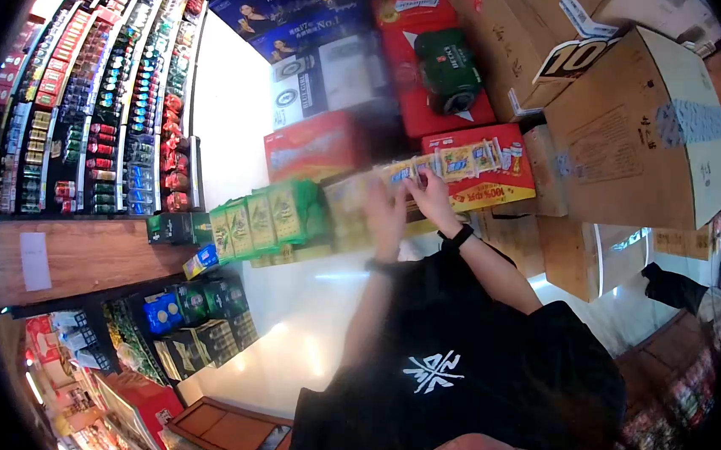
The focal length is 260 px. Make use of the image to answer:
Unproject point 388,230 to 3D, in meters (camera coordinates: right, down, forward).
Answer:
(0.053, 0.011, 0.490)

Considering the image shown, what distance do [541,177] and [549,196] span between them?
53 mm

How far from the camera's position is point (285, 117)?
2.482 ft

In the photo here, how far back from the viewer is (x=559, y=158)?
465 millimetres

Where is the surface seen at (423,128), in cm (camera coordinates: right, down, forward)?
(18.7, -28.6, 72.0)

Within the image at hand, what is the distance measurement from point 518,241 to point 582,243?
1.105 ft

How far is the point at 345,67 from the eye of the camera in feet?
2.242

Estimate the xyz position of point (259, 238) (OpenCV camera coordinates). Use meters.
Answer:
(-0.222, 0.030, 0.540)

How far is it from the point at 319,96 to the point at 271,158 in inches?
9.47

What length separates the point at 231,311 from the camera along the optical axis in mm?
1515

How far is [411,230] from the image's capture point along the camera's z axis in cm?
133.8

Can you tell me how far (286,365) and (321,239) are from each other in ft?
6.190

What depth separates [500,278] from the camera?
39.8 centimetres

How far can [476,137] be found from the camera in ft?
1.950

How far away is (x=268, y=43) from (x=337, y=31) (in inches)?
9.14

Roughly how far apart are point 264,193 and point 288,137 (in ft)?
0.904

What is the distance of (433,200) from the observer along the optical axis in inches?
20.13

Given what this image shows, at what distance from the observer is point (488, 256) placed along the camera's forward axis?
0.428 m
